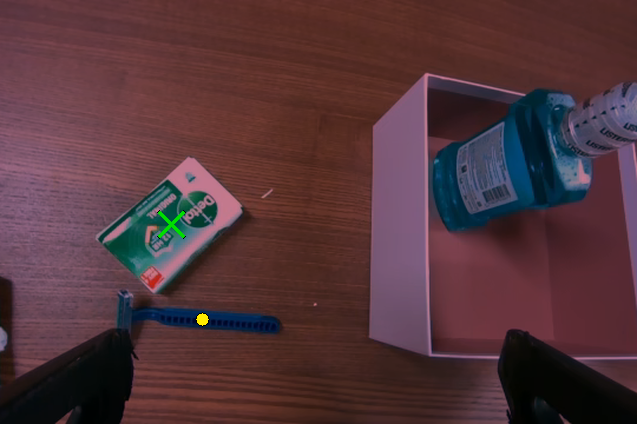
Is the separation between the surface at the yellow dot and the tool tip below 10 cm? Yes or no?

no

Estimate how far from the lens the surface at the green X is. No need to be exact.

~27 cm

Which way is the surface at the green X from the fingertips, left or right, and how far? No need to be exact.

left: 10 cm

